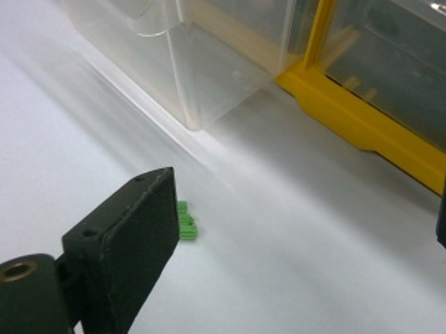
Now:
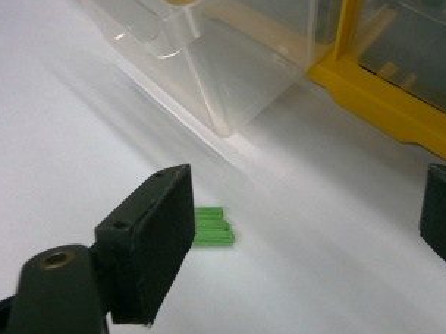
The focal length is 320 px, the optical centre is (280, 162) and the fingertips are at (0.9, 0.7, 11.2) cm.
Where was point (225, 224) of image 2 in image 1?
[188, 219]
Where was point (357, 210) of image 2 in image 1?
[320, 211]
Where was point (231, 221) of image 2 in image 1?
[194, 217]
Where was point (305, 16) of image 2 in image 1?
[280, 27]
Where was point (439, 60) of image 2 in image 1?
[397, 78]
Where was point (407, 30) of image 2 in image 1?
[369, 50]
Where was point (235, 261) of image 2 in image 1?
[197, 256]
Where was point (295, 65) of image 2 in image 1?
[265, 71]
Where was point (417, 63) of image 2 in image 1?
[377, 80]
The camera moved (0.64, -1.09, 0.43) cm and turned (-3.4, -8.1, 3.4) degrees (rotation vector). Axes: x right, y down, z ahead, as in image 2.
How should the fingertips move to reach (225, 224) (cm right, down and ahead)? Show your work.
Match in image 1: (188, 219)
Lens distortion: small
With the camera's turn undone = (188, 219) rotated by (3.4, 8.1, -3.4) degrees = (239, 202)
Shift in y = 202 - 224 = -22 px
Pixels from centre = 202 - 162 = 40 px
Depth = (focal length * move down - pixels from centre * move ahead) / shift = (320 * (-1.09) - 40 * 0.43) / (-22) = (-348.8 - 17.2) / (-22) = -366 / (-22) = 16.6 cm
Right of the camera = (x - centre x) * depth / focal length = (225 - 280) * 16.6 / 320 = -2.9 cm
Down from the camera = (y - centre y) * depth / focal length = (224 - 162) * 16.6 / 320 = 3.2 cm
From the fingertips = (right, down, depth) - fingertips = (-2.9, 3.2, 16.6) - (0.9, 0.7, 11.2) = (-3.8, 2.5, 5.4) cm
Would the fingertips close on that exact spot? no
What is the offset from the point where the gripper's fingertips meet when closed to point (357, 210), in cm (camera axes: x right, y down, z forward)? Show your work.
Match in image 1: (320, 211)
Lens distortion: small
With the camera's turn undone = (320, 211) rotated by (3.4, 8.1, -3.4) degrees = (369, 189)
Shift in y = 189 - 210 = -21 px
Pixels from centre = 189 - 162 = 27 px
Depth = (focal length * move down - pixels from centre * move ahead) / shift = (320 * (-1.09) - 27 * 0.43) / (-21) = (-348.8 - 11.61) / (-21) = -360.41 / (-21) = 17.2 cm
Right of the camera = (x - centre x) * depth / focal length = (357 - 280) * 17.2 / 320 = 4.1 cm
Down from the camera = (y - centre y) * depth / focal length = (210 - 162) * 17.2 / 320 = 2.6 cm
From the fingertips = (right, down, depth) - fingertips = (4.1, 2.6, 17.2) - (0.9, 0.7, 11.2) = (3.2, 1.9, 6.0) cm
Would the fingertips close on that exact spot? no
